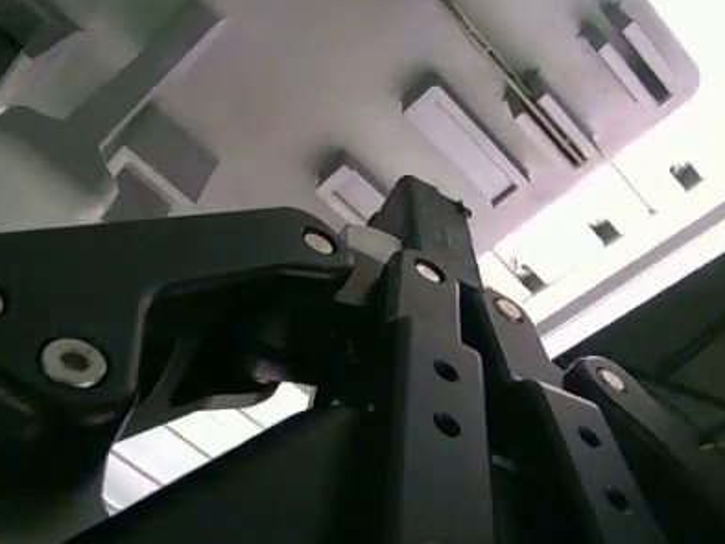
How far off is the spot at (111, 406) from whoever took this picture? Answer in centimeters.
Approximately 7.2 centimeters

Tell me the distance from the viewpoint to the spot at (471, 144). Answer in centimeters.
Approximately 28.0 centimeters

How far apart, point to point, are the spot at (439, 482) and the spot at (548, 80)? Answer in centimeters.
Approximately 22.7 centimeters

Check if the spot at (4, 408) is closer to camera than the spot at (548, 80). Reply YES or NO.
YES

From where this photo was taken, how far away is the spot at (439, 482)? Answer in centimeters.
Approximately 7.6 centimeters

How much distance lies between the spot at (4, 408) and the spot at (471, 144), point to point? Answer in centimeters.
Approximately 23.3 centimeters

Give me the depth of the spot at (554, 434). Answer in centimeters.
Approximately 9.3 centimeters

